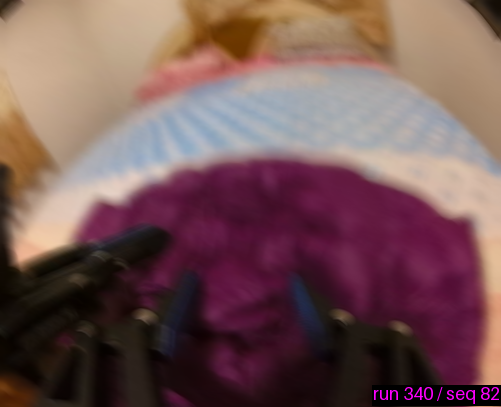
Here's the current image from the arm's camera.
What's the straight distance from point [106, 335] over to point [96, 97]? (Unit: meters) Around 2.08 meters, point to point.
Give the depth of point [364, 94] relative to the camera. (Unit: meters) Somewhere near 0.43 meters.
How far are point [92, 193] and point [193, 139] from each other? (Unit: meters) About 0.27 meters, straight-line.
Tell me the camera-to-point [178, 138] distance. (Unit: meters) 0.44 meters, roughly.
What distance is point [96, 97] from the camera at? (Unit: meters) Looks like 1.33 meters.
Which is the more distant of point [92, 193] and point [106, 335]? The more distant is point [92, 193].
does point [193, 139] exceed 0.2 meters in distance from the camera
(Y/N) Y
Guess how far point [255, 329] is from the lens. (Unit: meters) I'd say 0.10 meters.
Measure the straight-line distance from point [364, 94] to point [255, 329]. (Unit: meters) 0.56 meters
